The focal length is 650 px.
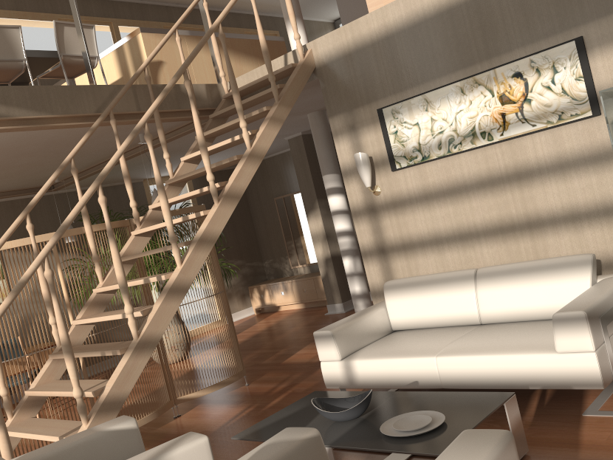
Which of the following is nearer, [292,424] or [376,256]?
[292,424]

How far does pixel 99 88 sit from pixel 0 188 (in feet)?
10.5

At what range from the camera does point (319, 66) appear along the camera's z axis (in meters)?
5.30

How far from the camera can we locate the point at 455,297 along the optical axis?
432cm

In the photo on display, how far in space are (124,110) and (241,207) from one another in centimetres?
559

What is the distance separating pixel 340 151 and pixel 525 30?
1688 millimetres

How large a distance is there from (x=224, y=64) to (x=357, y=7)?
2682 millimetres

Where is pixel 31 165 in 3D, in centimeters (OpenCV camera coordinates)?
(-277, -65, 650)

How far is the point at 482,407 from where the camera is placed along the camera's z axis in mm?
3003

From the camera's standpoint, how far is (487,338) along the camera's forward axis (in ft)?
12.5

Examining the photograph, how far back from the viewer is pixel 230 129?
5.39 meters

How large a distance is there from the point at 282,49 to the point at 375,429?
621 cm

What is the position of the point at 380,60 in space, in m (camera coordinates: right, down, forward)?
(0.56, -1.28, 4.93)

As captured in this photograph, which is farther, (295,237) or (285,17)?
(295,237)

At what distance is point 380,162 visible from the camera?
509cm

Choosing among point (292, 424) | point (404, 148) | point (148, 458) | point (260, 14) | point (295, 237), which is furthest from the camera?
point (260, 14)

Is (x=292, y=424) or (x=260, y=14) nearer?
(x=292, y=424)

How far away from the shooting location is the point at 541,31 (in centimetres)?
416

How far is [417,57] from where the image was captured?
15.5 feet

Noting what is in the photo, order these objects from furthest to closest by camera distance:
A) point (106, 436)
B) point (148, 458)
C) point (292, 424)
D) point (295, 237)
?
1. point (295, 237)
2. point (292, 424)
3. point (106, 436)
4. point (148, 458)

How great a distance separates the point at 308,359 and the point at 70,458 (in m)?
3.48

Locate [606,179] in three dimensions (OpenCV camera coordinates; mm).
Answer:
(1833, -312, 4068)

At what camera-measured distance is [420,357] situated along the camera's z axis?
384 cm
